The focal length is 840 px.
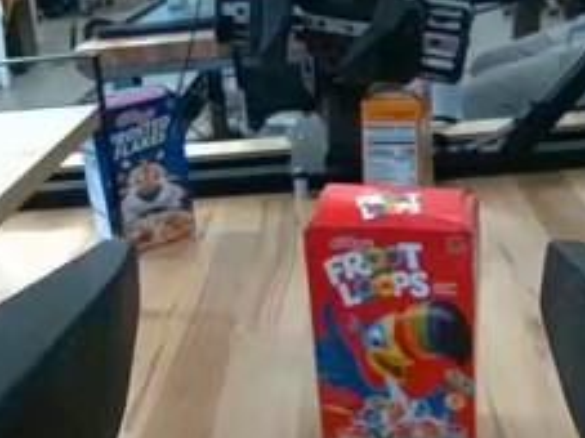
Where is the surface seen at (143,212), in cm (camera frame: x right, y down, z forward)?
(-11.9, -0.6, 66.2)

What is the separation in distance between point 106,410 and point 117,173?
0.559 metres

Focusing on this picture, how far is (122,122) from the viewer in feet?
2.040

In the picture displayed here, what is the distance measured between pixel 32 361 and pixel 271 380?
0.419m

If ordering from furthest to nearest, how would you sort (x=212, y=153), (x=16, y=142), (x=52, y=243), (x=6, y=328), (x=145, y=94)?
1. (x=212, y=153)
2. (x=52, y=243)
3. (x=145, y=94)
4. (x=16, y=142)
5. (x=6, y=328)

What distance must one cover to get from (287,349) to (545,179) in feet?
1.114

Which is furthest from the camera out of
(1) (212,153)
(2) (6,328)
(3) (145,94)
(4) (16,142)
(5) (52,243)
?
(1) (212,153)

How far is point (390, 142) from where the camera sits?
0.576m

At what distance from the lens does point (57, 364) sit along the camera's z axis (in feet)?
0.255

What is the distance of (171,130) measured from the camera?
2.121 feet

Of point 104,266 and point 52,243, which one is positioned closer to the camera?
point 104,266

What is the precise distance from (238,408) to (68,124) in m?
0.187

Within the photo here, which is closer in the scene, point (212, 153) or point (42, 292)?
point (42, 292)

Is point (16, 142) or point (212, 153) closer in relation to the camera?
point (16, 142)

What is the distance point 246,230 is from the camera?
2.288ft

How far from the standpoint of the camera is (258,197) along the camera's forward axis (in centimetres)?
77.0

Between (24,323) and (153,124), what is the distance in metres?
0.569

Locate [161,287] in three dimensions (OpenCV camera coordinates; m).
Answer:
(-0.096, 0.048, 0.612)

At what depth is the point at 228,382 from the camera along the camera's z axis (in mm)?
485

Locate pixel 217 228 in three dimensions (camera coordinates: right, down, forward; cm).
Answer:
(-6.4, 0.7, 71.1)

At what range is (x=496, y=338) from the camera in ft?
1.645

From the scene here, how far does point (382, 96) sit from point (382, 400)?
249 mm

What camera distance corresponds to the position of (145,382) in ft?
1.621
